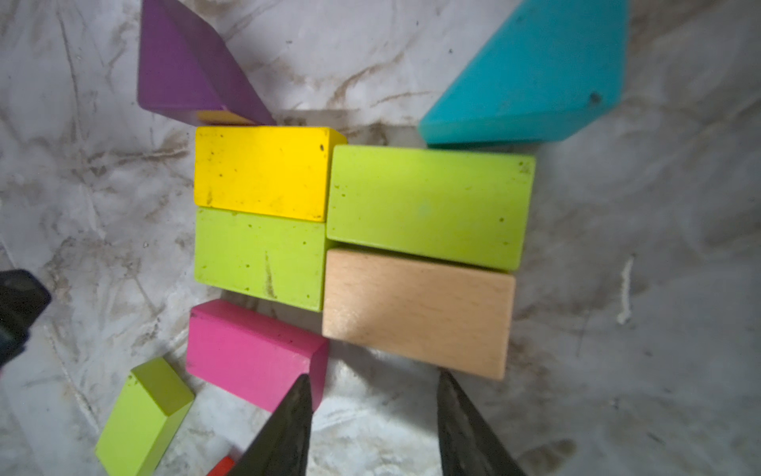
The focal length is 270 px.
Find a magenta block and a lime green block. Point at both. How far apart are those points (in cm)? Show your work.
Magenta block: pixel (249, 352), depth ≈ 10.4 cm
Lime green block: pixel (434, 204), depth ≈ 7.9 cm
Offset in the image plane ≈ 8.4 cm
Depth offset = 10.4 - 7.9 = 2.5 cm
Total distance = √(offset in the image plane² + depth offset²) = √(8.4² + 2.5²) = 8.8 cm
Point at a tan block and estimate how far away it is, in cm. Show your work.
Location: (426, 311)
Opposite edges: (324, 297), (509, 327)
Size in pixels = √((509 - 324)² + (327 - 297)²) = 187 px
Actual size ≈ 5.8 cm
Depth = focal length · actual size / size in pixels = 270 · 5.8 / 187 = 8.4 cm
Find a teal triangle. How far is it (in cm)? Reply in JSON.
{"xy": [540, 81], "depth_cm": 5.7}
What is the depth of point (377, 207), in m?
0.084
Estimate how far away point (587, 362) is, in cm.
8.2
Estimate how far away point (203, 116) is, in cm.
9.4
